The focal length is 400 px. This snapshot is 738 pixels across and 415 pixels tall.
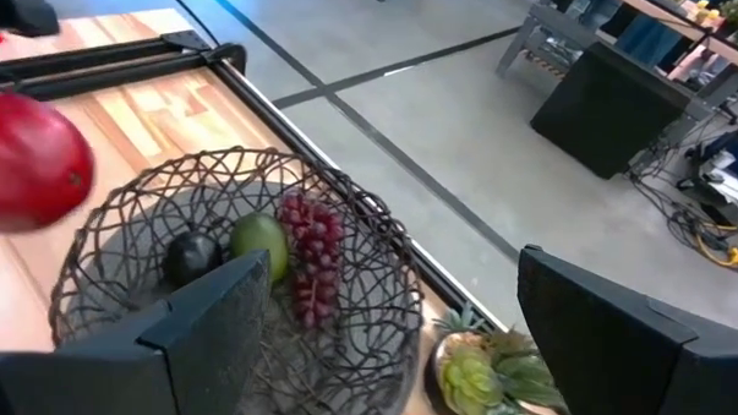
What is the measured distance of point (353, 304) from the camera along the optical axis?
44.0cm

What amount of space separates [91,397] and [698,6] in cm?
301.5

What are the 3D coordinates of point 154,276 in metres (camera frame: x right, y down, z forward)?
(-0.230, 0.074, 0.427)

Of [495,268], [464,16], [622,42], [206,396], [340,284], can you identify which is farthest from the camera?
[464,16]

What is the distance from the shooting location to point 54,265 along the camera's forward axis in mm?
410

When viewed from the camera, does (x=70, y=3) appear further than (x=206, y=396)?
Yes

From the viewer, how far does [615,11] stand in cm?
261.3

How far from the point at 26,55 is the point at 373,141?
1.590 metres

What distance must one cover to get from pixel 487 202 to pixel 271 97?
1.233 meters

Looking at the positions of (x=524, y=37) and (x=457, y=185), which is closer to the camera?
(x=457, y=185)

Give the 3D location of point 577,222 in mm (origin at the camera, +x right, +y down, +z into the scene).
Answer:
(1111, 77, 2135)

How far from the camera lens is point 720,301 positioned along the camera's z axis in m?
2.060

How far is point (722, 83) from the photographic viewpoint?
7.126 ft

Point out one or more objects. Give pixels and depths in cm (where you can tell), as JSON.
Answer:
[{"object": "green fruit", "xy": [260, 244]}, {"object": "dark round fruit", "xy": [191, 256], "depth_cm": 38.8}]

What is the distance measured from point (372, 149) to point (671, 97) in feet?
5.174

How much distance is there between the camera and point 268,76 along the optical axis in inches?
85.41

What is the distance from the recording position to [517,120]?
2.627 metres

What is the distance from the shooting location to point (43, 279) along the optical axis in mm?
397
